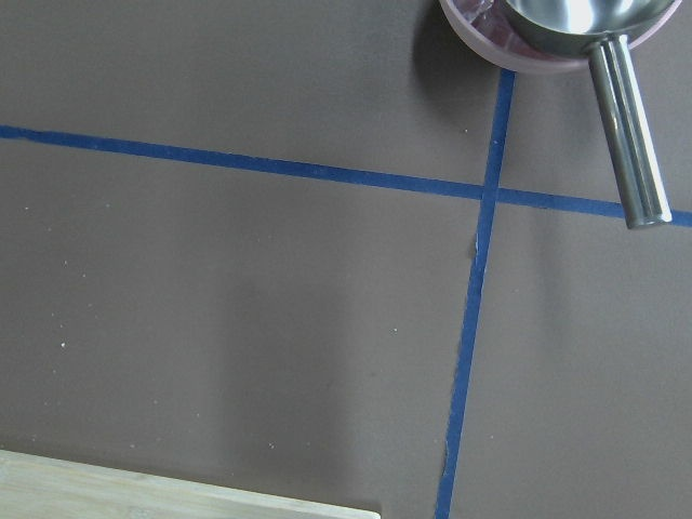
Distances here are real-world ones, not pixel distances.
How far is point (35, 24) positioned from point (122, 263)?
7.51 inches

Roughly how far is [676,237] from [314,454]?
29.6 centimetres

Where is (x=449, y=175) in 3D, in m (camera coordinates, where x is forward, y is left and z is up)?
(0.352, -0.072, 0.058)

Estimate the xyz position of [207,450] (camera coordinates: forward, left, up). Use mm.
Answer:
(369, 104, -142)

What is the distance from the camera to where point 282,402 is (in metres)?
0.365

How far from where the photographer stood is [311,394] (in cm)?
36.3

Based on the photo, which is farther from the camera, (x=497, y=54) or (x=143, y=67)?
(x=143, y=67)

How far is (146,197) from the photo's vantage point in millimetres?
369

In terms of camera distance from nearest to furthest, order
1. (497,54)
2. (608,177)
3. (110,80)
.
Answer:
(497,54) < (608,177) < (110,80)

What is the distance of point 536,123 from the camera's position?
13.68 inches

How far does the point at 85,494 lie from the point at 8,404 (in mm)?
93

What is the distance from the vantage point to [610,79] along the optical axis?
24.6 centimetres

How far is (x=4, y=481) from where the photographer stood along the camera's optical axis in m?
0.365

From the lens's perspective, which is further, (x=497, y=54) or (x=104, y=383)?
(x=104, y=383)

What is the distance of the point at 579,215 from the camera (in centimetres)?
34.7

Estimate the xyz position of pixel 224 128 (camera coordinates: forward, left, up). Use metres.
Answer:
(0.363, 0.089, 0.094)

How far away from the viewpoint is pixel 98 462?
37.6 centimetres

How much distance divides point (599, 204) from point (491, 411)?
0.534 feet

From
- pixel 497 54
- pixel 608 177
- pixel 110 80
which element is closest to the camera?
pixel 497 54

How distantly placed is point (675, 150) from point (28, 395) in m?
0.501

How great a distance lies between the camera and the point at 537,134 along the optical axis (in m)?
0.347

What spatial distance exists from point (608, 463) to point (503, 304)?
13.3 cm

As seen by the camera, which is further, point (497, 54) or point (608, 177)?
point (608, 177)
